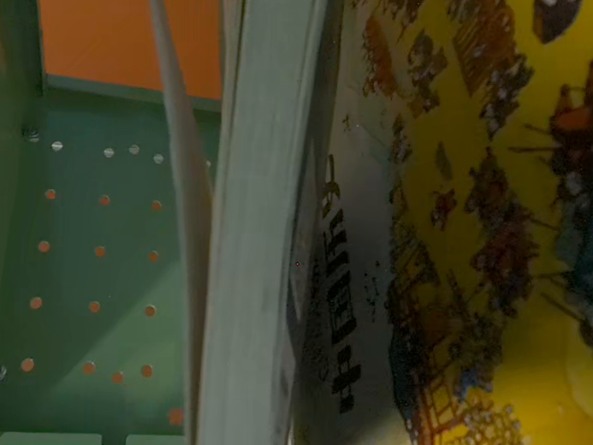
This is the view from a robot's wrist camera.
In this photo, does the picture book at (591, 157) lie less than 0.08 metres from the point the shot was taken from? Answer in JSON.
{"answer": false}
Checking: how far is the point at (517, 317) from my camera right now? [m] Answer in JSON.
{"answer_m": 0.128}
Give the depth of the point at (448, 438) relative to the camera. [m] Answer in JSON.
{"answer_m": 0.145}
